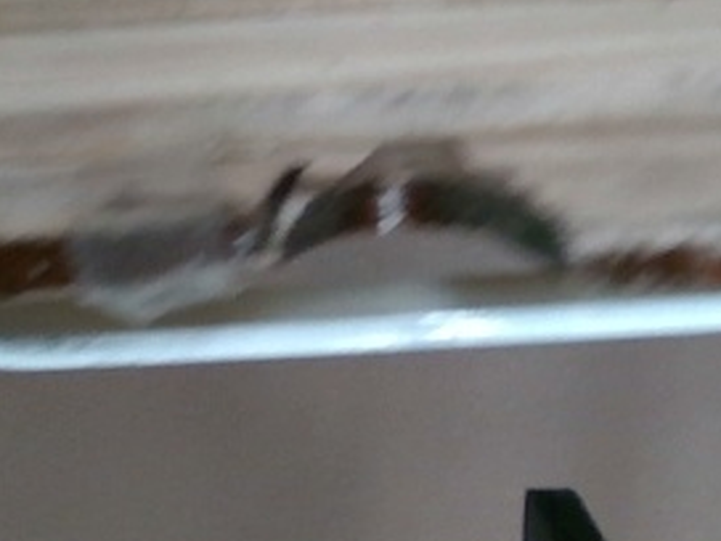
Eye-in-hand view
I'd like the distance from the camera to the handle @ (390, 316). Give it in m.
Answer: around 0.204 metres
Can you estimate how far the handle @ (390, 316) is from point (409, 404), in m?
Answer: around 0.161 metres
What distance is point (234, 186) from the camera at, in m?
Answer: around 0.142 metres
